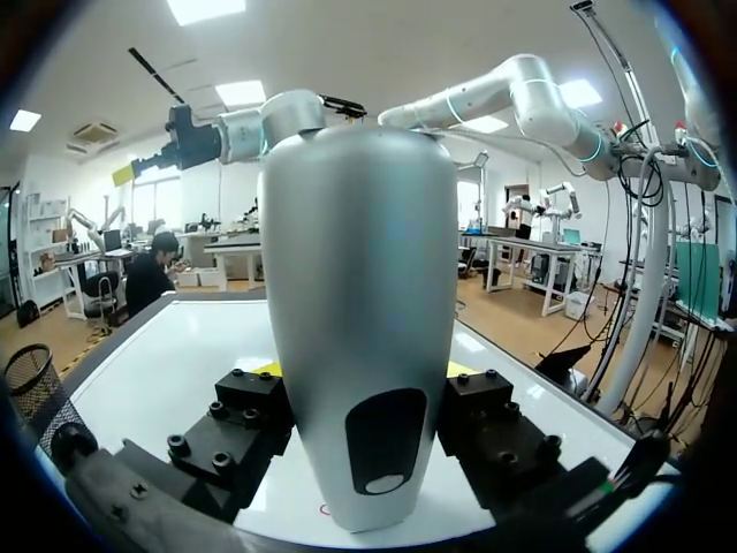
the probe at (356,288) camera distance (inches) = 2.3
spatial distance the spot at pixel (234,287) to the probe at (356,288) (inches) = 138.7
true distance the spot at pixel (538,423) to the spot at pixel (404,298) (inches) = 8.9
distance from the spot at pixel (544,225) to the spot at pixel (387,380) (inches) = 247.8
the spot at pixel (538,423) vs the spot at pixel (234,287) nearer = spot at pixel (538,423)
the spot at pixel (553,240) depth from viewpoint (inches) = 111.3
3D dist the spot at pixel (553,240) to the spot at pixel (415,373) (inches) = 154.2
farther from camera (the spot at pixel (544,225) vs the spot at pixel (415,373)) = spot at pixel (544,225)
